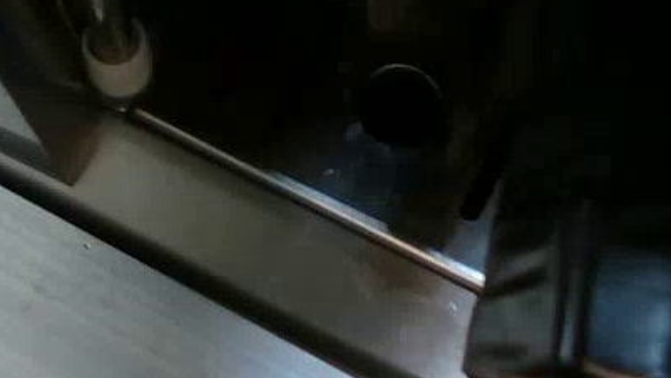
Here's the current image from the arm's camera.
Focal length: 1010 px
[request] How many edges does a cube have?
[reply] Twelve edges
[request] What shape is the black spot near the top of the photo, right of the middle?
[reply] It is round.
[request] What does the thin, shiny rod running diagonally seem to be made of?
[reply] It seems to be made of metal.
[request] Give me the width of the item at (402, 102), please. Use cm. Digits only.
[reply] 2
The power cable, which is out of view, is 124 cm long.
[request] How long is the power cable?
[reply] The power cable is 124 cm long.
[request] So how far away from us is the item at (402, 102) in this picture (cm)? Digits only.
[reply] 23
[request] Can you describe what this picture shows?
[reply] It is a dim, blurry close-up of a dark recess with a round dark spot, a thin shiny rod along its edge, grey surfaces below, and a black object on the right that is probably part of the gripper.
